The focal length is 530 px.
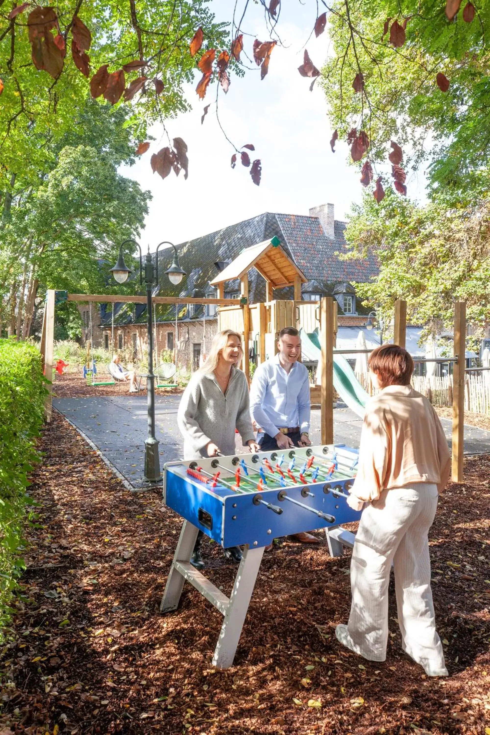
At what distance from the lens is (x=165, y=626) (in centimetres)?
339

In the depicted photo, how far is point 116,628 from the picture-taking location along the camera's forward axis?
11.0 ft

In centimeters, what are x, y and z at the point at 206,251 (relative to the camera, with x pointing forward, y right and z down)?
(2906, -212, -638)

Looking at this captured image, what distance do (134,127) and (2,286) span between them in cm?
1387

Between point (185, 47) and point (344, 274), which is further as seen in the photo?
point (344, 274)

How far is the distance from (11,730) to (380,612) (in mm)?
1922

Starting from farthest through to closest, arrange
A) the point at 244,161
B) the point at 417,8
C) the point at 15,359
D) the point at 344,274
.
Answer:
1. the point at 344,274
2. the point at 15,359
3. the point at 417,8
4. the point at 244,161

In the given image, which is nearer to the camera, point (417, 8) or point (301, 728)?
point (301, 728)

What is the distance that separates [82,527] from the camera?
5.16 metres

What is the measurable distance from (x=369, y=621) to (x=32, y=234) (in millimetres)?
22216

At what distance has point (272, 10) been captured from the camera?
2254 mm

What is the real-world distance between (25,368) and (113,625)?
4.73 meters

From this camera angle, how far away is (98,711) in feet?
8.50

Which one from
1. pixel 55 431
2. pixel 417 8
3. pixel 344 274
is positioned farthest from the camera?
pixel 344 274

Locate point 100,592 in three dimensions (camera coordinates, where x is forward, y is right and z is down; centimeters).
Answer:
(383, -105, 163)

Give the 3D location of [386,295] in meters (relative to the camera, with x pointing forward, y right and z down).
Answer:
(17.75, 4.75, -2.41)

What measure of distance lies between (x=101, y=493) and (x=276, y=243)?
24.5 ft

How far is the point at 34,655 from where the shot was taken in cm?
301

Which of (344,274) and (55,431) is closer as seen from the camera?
(55,431)

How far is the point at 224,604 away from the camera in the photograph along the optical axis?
10.1 feet

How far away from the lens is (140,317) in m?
32.2

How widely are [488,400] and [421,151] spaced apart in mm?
7979

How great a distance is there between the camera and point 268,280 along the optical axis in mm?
13344
